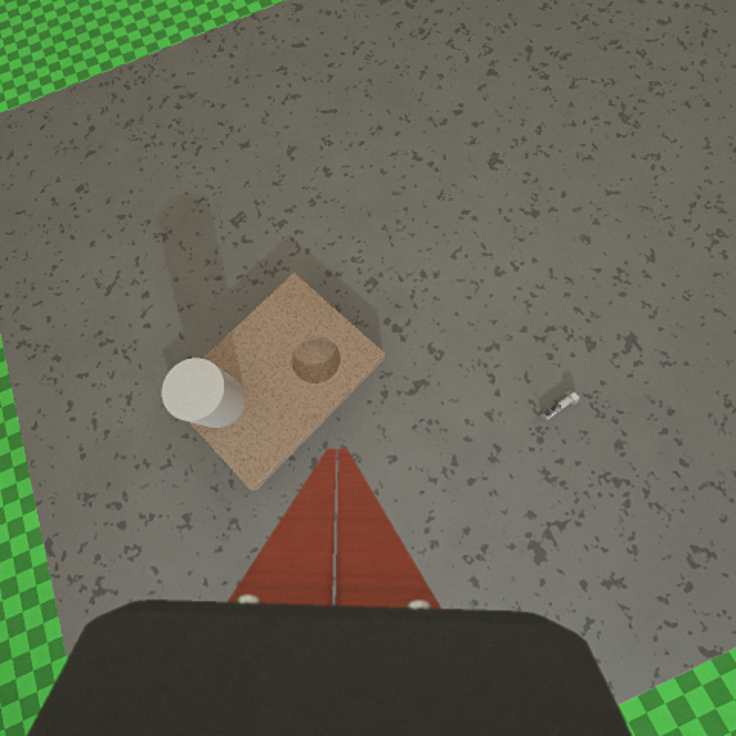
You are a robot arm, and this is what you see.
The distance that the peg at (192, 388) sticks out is 2 inches.
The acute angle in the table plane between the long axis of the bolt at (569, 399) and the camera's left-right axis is 35°.
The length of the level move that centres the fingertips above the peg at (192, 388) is 4 inches.
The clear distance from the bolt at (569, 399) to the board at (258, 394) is 5 inches.
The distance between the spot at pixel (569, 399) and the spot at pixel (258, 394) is 10 inches.
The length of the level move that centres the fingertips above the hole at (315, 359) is 3 inches.
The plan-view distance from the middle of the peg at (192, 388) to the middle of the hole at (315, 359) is 3 inches.
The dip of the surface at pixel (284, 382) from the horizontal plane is 0°.
